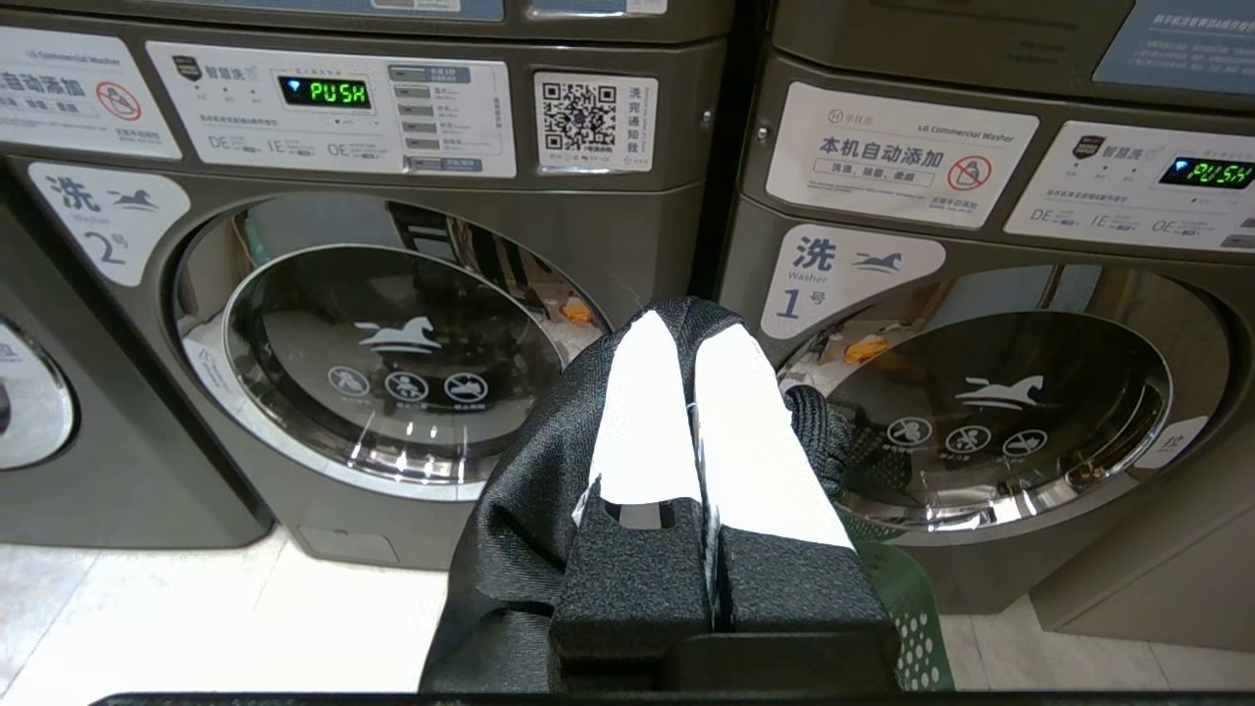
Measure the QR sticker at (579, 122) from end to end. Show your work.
True span ≈ 9.9 cm
Endpoints: (536, 120), (654, 126)
Apparent span = √((654 − 536)² + (126 − 120)²) = 118 px
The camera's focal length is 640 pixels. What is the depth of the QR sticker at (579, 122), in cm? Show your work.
Distance from the camera = focal length × true span / apparent span = 640 × 9.9 / 118 = 53.7 cm
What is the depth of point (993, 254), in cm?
57.5
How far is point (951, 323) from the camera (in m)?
0.653
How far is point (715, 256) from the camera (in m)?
0.695
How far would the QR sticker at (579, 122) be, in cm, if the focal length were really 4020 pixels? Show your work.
Distance from the camera = focal length × true span / apparent span = 4020 × 9.9 / 118 = 337.3 cm
